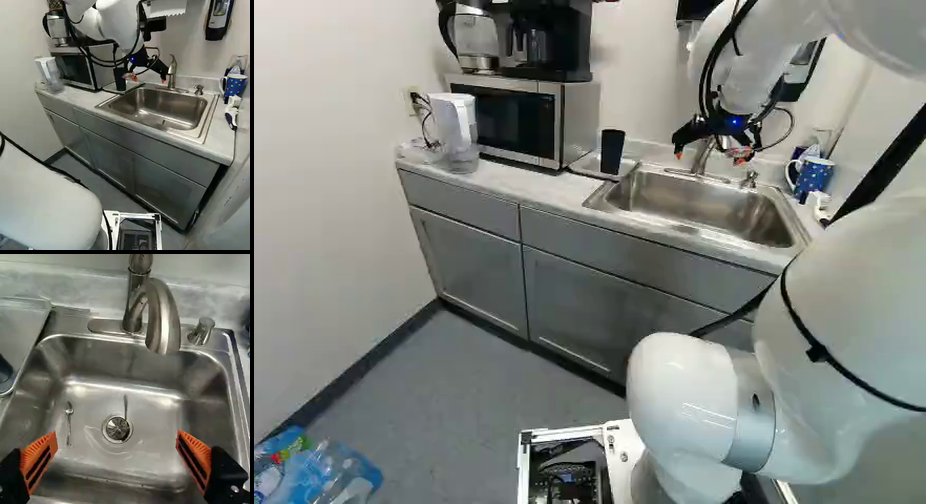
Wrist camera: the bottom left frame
What's the depth of the soap pump @ (x=201, y=332) in this frame? (in m)
0.410

What's the depth of the tray @ (x=20, y=314) in this frame? (in m)
0.481

What's the depth of the small spoon @ (x=68, y=421) in this frame? (in m)
0.563

